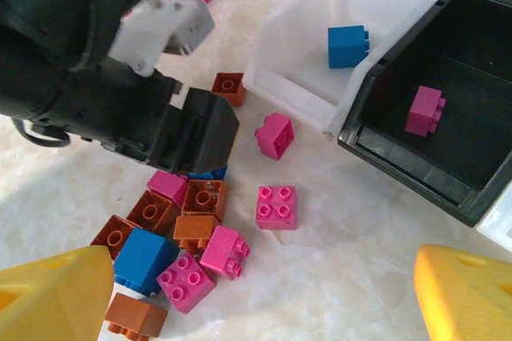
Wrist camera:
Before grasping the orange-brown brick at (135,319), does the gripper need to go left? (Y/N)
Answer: Y
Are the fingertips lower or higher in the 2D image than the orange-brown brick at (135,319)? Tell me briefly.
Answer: In the 2D image, the fingertips appear higher than the orange-brown brick at (135,319).
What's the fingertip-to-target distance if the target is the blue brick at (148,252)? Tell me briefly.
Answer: Close to 210 millimeters.
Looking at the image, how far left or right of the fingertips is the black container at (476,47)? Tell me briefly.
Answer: Probably 211 millimeters to the right.
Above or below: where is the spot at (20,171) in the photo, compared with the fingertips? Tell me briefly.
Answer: In the photo, the spot at (20,171) is above the fingertips.
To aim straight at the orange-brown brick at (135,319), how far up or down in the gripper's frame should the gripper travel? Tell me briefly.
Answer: 154 millimeters down in the wrist view.
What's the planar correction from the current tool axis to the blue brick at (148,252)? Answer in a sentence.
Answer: The gripper should go 89 millimeters to the left and 132 millimeters down.
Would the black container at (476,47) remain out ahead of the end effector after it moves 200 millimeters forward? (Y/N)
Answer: Y
